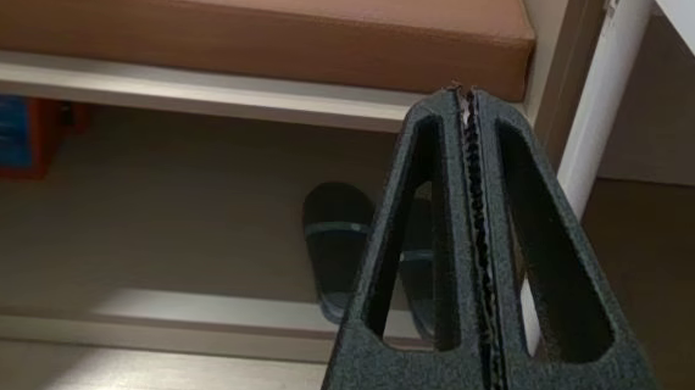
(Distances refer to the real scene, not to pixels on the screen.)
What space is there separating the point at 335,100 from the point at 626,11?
0.318 m

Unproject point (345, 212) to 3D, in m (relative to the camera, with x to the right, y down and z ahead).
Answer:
(-0.003, 0.026, 1.168)

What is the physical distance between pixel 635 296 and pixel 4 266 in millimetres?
922

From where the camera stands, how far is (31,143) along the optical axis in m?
1.180

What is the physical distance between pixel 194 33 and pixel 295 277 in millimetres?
404

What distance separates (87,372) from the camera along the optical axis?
1034 mm

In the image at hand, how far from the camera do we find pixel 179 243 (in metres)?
1.133

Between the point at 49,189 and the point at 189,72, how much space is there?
1.467ft

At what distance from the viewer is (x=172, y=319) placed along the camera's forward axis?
1038 mm

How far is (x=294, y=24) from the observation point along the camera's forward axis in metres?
0.824

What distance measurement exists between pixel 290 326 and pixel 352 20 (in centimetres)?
42.9

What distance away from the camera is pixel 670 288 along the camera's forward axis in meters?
1.229

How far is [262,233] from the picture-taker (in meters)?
1.163

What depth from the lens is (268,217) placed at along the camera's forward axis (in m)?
1.184

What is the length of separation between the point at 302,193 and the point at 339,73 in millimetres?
400

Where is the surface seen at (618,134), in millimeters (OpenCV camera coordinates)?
(485, -108, 1382)

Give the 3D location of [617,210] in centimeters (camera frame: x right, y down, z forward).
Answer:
(47.6, 2.7, 136.8)

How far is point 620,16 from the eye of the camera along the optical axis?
675 millimetres
